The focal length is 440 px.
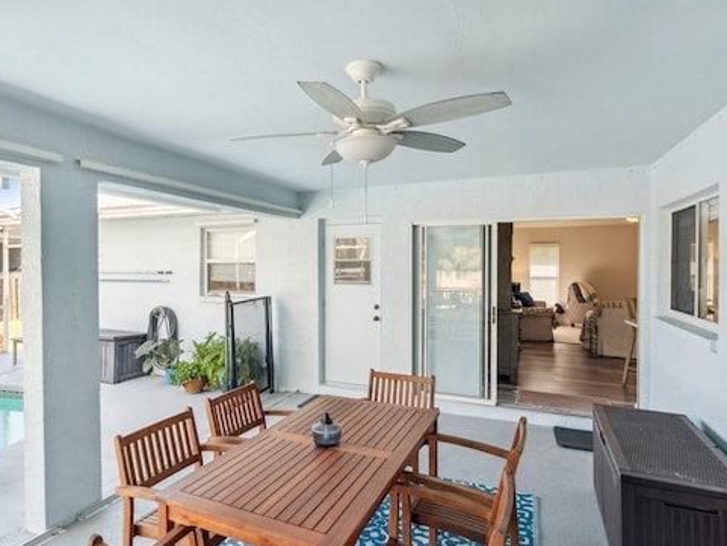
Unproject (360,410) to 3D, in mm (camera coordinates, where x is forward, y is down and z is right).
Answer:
(2811, 870, -30)

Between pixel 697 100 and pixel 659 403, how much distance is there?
8.35 ft

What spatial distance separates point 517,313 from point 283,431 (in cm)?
473

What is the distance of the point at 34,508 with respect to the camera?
8.12 ft

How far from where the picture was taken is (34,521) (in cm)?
247

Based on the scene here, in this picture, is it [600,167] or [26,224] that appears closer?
[26,224]

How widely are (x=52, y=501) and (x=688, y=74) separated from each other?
4180 millimetres

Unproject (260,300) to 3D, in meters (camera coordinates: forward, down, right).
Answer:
(5.68, 0.36, -1.35)

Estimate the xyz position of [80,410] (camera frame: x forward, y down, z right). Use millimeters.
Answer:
(2685, 886, -1822)

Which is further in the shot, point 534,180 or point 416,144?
point 534,180

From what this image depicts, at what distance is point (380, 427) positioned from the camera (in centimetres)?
251

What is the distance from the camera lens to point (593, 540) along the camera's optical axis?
2.76 meters

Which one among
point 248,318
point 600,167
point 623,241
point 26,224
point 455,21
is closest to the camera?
point 455,21

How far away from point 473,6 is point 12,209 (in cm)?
739

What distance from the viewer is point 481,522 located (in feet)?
7.04

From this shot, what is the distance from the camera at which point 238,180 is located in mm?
4390

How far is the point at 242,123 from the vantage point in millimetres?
2834

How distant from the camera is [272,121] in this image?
283 centimetres

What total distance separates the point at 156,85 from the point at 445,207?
11.5ft

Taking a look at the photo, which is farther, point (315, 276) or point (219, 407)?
point (315, 276)

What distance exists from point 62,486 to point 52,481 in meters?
0.09

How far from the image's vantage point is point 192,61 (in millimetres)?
1965

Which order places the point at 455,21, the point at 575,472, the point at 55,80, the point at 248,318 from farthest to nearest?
the point at 248,318 > the point at 575,472 > the point at 55,80 > the point at 455,21
